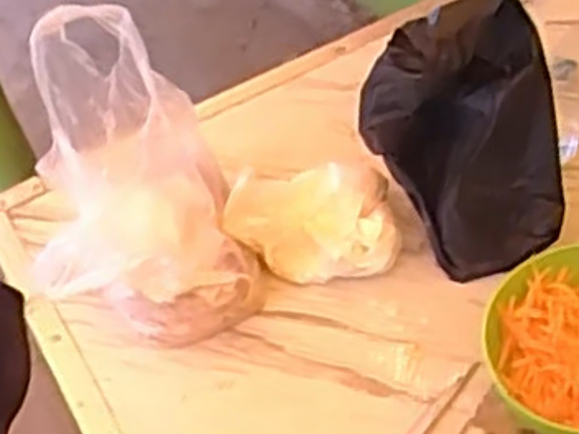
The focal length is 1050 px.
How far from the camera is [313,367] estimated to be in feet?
2.74

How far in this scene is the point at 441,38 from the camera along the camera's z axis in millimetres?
779

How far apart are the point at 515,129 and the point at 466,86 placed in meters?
0.06

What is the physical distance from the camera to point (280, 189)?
0.94 m

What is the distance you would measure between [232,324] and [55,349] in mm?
151

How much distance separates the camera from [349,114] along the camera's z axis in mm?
1017

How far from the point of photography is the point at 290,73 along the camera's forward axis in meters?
1.09

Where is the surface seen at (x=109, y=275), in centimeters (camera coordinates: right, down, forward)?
(-14.0, 4.6, 83.3)

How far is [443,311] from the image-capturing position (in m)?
0.85

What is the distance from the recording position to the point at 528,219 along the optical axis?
836 millimetres

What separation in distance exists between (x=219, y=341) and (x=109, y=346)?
0.306ft

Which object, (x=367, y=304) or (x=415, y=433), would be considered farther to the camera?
(x=367, y=304)

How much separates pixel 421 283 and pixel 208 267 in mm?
178

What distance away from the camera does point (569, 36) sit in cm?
106.6

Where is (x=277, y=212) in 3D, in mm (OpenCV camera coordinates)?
(-10, -4, 901)

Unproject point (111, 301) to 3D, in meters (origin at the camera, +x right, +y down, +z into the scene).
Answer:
(-0.147, 0.070, 0.886)

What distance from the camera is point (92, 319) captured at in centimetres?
89.3

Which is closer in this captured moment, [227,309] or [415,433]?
[415,433]

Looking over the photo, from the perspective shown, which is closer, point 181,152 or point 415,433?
point 415,433

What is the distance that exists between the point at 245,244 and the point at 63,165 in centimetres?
16.0

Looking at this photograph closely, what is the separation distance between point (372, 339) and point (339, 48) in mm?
369
